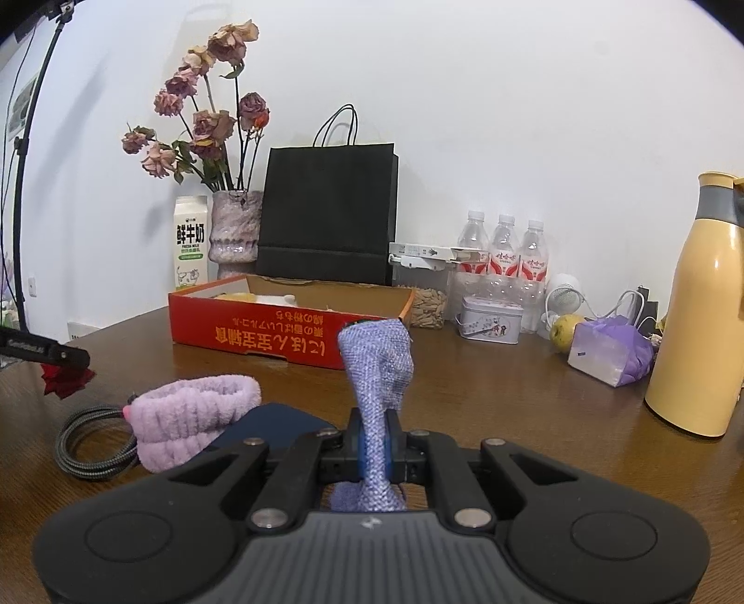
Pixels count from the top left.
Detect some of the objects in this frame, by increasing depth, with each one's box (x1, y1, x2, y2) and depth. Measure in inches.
- red cardboard box: [169, 275, 414, 369]; 15.5 in
- purple tissue pack: [568, 316, 653, 387]; 15.6 in
- black paper bag: [257, 144, 398, 284]; 22.9 in
- white milk carton: [173, 196, 209, 290]; 23.4 in
- plastic water bottle: [519, 220, 549, 282]; 23.6 in
- plastic water bottle: [488, 214, 520, 276]; 24.5 in
- plastic water bottle: [458, 210, 489, 274]; 24.7 in

